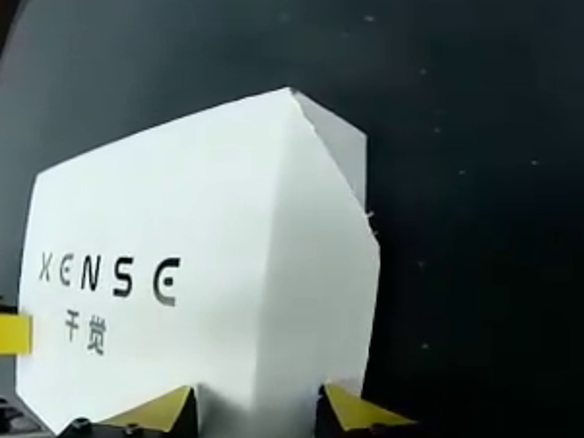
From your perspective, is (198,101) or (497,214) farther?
(198,101)

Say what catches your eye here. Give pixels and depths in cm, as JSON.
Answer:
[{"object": "box", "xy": [200, 305], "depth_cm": 11.2}]

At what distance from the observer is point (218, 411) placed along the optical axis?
0.101m

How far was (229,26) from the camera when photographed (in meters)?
0.194

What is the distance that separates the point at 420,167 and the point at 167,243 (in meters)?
0.084

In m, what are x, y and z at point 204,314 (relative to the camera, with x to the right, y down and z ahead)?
(-0.024, 0.027, 0.110)

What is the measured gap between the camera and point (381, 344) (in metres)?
0.121

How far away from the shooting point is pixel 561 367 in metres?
0.088

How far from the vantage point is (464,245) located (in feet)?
0.366

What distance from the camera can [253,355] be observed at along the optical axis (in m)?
0.098

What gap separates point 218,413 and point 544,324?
93 millimetres

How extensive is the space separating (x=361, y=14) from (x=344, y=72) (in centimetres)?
2.7

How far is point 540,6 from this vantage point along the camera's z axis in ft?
0.347

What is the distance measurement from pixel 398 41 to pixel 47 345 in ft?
0.691

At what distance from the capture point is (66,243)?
174 millimetres

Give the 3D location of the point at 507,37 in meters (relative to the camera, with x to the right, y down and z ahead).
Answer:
(0.072, -0.061, 0.112)

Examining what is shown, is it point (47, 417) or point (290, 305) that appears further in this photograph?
point (47, 417)

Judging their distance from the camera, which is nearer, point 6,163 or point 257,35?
point 257,35
